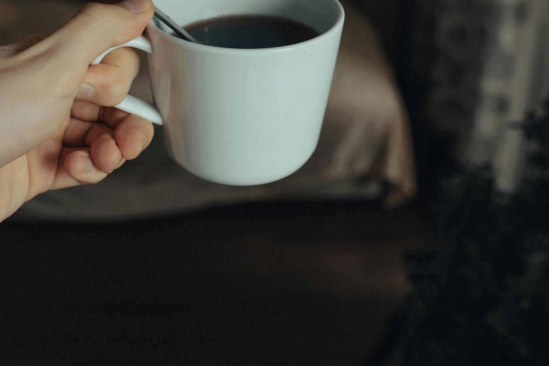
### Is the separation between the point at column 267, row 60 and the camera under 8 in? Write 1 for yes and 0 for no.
0

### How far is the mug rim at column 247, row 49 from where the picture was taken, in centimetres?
That's 36.5 cm.

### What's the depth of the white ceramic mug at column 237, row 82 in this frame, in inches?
It's roughly 14.1 in from the lens.

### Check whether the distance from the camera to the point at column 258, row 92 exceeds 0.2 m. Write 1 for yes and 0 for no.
1

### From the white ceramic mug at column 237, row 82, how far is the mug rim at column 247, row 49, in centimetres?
Somewhere around 1.6 cm.

